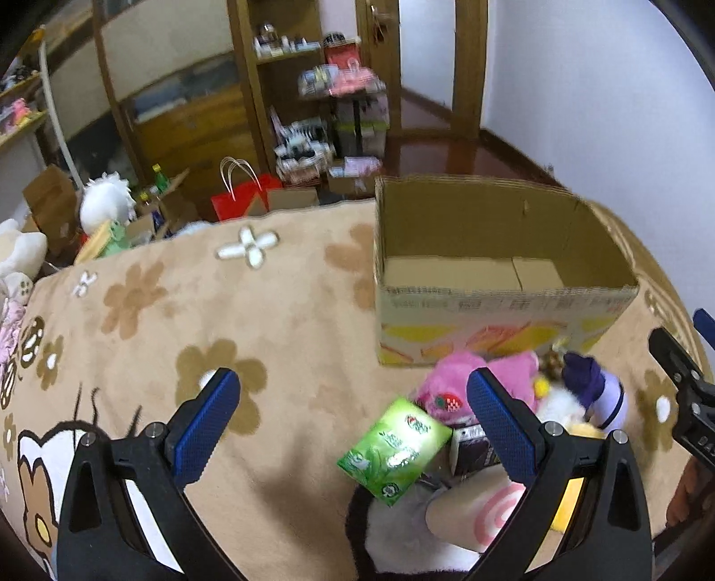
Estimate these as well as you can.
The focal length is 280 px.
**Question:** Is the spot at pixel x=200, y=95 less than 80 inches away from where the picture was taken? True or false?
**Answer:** true

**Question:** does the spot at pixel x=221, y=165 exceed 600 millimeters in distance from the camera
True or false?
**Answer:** true

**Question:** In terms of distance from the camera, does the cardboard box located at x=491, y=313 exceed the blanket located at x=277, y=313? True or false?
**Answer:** false

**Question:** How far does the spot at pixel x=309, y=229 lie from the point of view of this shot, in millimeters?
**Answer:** 387 millimeters

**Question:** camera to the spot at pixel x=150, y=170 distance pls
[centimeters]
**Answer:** 107.0 centimeters

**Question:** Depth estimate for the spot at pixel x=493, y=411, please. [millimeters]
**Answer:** 82 millimeters

